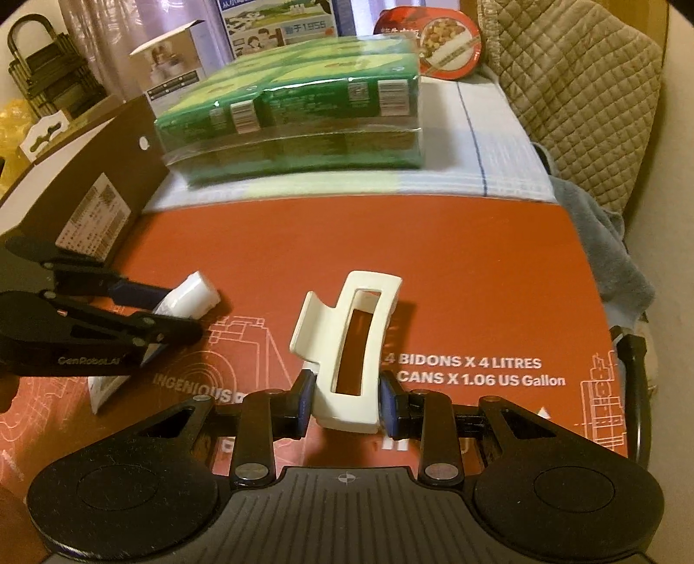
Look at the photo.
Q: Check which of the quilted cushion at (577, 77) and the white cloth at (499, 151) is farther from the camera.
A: quilted cushion
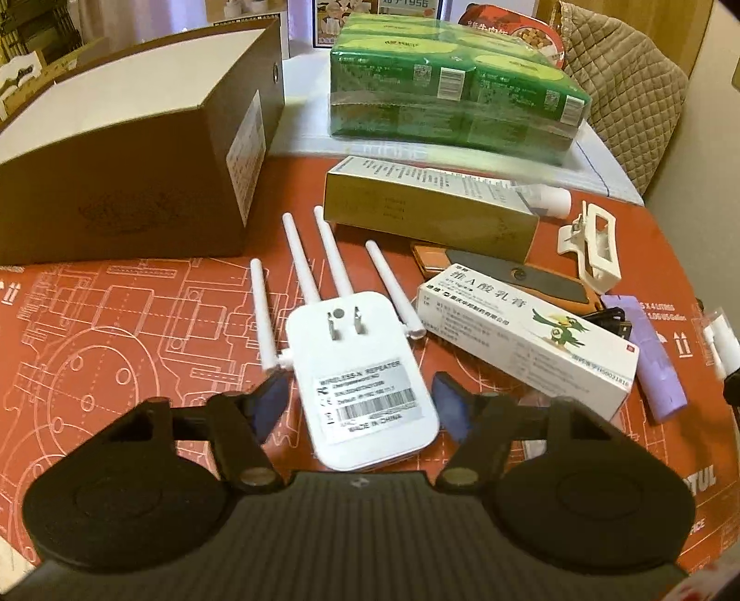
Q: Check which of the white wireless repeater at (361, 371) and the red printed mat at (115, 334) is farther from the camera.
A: red printed mat
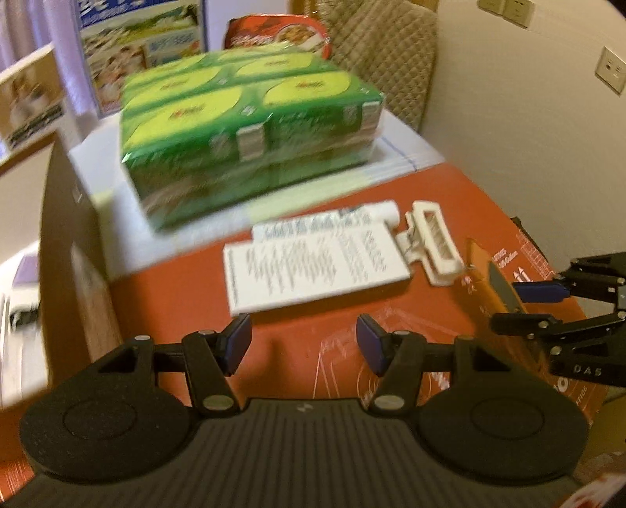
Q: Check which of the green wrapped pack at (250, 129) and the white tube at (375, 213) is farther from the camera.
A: white tube
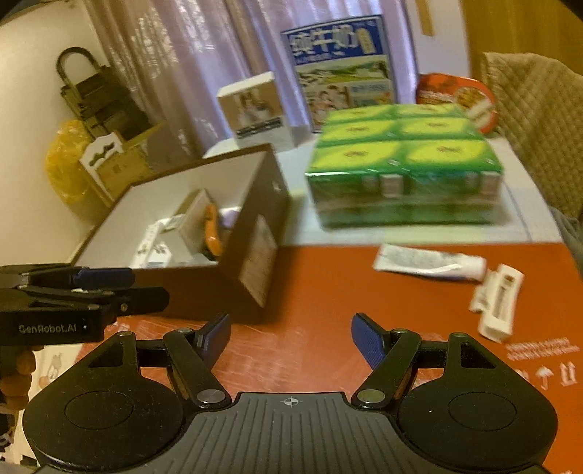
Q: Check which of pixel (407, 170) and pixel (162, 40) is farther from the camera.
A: pixel (162, 40)
